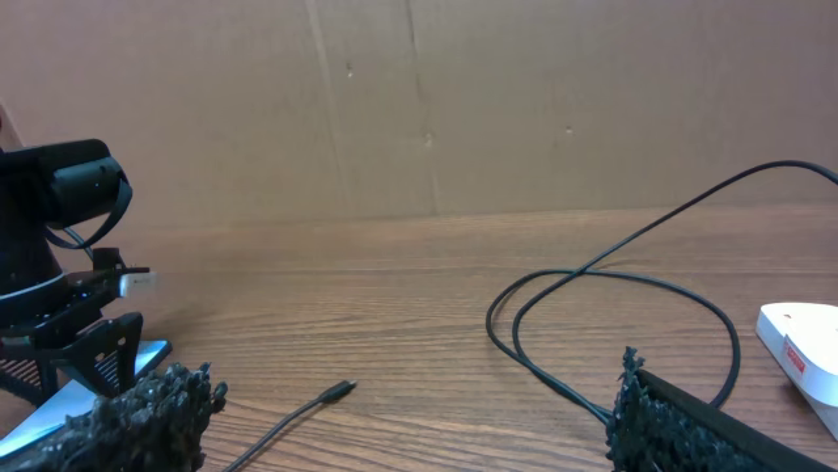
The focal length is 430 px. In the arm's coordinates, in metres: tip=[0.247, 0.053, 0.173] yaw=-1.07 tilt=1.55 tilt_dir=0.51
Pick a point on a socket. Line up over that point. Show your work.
Socket: at (801, 344)
Going straight down, the gripper lands: below the image
Error right in the image: about 0.222 m
Error up in the image: about 0.139 m
Image right, in the arm's axes = (cos(yaw), sin(yaw)) = (cos(-1.07), sin(-1.07)) = (0.480, -0.877)
Image up, in the arm's axes = (-sin(yaw), cos(yaw)) = (0.877, 0.480)
Move = error right * image right + error up * image up = 0.222 * (0.480, -0.877) + 0.139 * (0.877, 0.480) = (0.228, -0.128) m
New position = tip + move = (0.247, 0.053) + (0.228, -0.128) = (0.475, -0.075) m
Length of the move = sqrt(0.228^2 + (-0.128)^2) = 0.261 m
Already lined up (within 0.02 m)? 0.261 >= 0.02, so no
